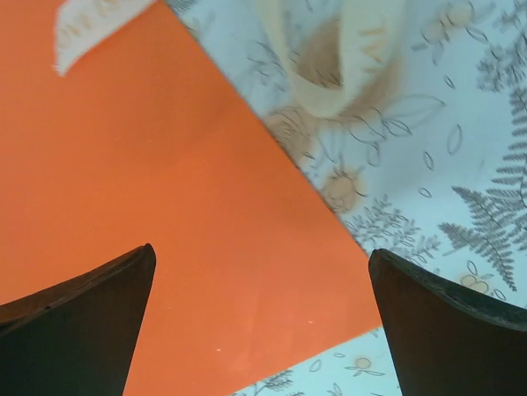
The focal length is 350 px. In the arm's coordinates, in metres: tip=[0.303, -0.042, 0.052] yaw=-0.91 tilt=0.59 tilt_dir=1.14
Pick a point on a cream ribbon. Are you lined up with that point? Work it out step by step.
Cream ribbon: at (371, 24)
Going straight down, the gripper lands at: (284, 219)
Gap right in the picture ≈ 0.036 m
Gap up in the picture ≈ 0.090 m
Picture right, in the arm's axes = (cos(yaw), sin(yaw)) = (cos(-0.91), sin(-0.91)) = (0.614, -0.790)
Picture up, in the arm's axes = (-sin(yaw), cos(yaw)) = (0.790, 0.614)
Move = gap right × picture right + gap up × picture up = 0.036 × (0.614, -0.790) + 0.090 × (0.790, 0.614) = (0.093, 0.027) m
Target = tip + move = (0.303, -0.042) + (0.093, 0.027) = (0.396, -0.015) m
Length of the move = √(0.093² + 0.027²) = 0.097 m
Lined up (within 0.02 m)? 0.097 ≥ 0.02, so no
